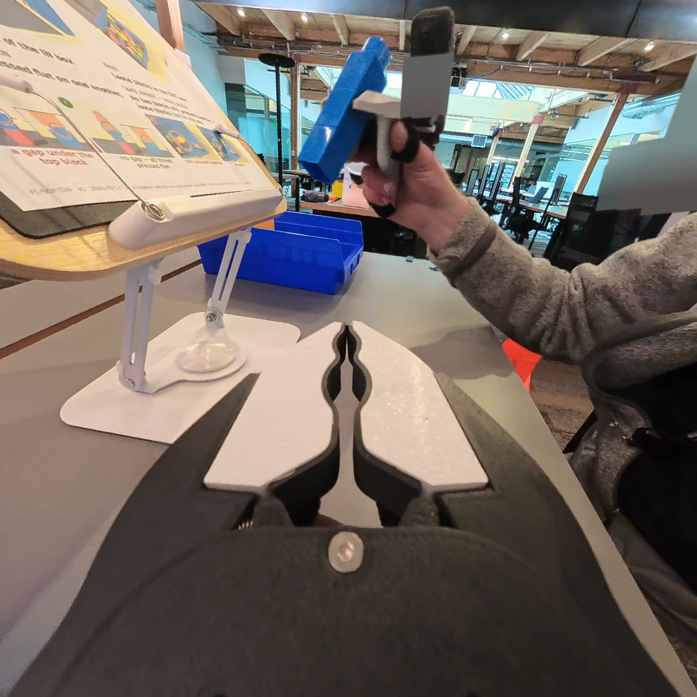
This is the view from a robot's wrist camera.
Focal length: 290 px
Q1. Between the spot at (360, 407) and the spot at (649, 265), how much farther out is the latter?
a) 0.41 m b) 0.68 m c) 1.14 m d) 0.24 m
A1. d)

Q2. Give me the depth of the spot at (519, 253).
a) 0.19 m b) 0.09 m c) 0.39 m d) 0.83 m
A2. c)

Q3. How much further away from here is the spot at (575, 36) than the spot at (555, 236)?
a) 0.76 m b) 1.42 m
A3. b)

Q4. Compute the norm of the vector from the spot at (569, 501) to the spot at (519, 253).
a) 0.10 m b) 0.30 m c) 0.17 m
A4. b)

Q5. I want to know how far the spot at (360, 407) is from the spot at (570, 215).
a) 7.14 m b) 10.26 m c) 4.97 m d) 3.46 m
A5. d)

